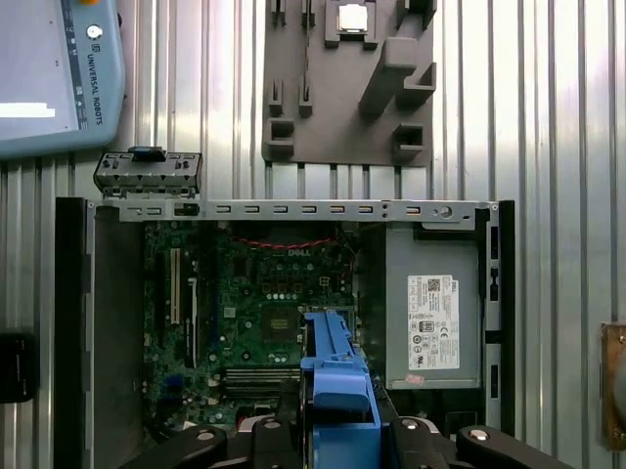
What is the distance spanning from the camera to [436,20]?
48.2cm

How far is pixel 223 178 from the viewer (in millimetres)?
466

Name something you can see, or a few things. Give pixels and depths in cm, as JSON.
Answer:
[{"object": "grey power-supply box", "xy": [432, 294], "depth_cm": 31.8}, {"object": "teach pendant", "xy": [54, 73], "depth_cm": 43.0}]

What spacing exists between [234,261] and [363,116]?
9.14 inches

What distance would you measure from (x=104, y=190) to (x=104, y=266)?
0.07 m

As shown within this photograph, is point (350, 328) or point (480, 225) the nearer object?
point (480, 225)

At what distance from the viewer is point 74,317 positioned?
0.963 feet

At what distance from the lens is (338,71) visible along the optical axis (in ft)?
1.53

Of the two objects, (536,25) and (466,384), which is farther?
(536,25)

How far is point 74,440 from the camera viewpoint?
0.957 feet

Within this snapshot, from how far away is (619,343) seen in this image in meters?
0.47

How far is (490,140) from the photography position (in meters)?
0.48

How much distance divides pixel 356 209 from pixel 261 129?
0.22 m

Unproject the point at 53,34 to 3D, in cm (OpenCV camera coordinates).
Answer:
(-29.1, -22.9, 42.9)

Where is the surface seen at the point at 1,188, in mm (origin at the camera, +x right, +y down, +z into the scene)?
(-375, -61, 460)

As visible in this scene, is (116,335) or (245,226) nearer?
(245,226)

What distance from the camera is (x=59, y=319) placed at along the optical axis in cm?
29.2

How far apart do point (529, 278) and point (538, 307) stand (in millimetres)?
37
